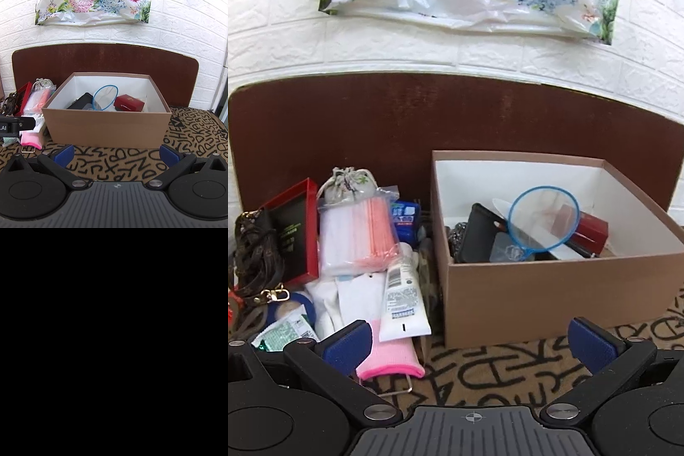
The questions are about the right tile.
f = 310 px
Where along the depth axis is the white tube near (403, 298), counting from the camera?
About 28.5 cm.
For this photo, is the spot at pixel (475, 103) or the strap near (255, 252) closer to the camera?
The strap near (255, 252).
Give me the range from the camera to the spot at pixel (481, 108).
About 44.1 cm.
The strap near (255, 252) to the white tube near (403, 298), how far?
About 18.1 cm.
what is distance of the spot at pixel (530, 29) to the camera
About 39.2 cm.
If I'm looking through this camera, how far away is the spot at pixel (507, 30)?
About 39.3 cm.
